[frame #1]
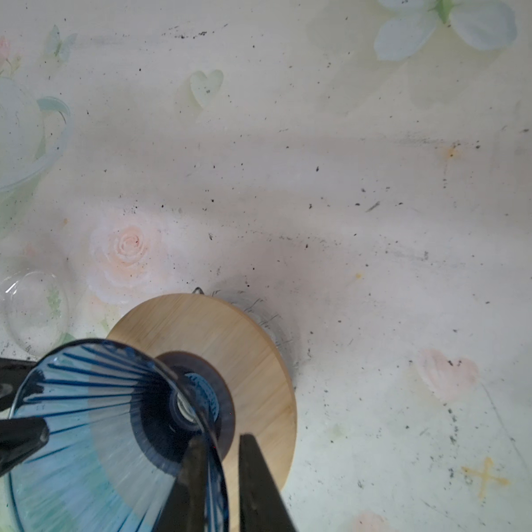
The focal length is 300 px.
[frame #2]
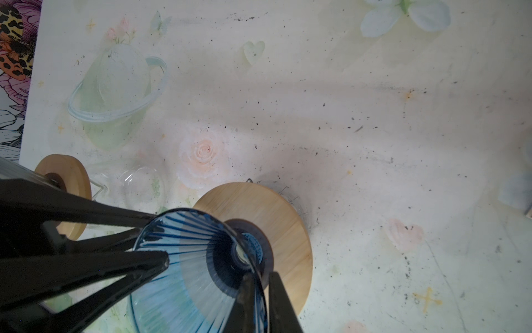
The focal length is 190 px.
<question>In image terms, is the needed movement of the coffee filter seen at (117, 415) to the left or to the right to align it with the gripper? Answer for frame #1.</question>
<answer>right</answer>
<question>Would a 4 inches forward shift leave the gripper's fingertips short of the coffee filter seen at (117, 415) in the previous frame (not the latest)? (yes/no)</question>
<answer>no</answer>
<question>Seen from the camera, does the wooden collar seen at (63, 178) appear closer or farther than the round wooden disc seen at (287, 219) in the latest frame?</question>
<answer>farther</answer>
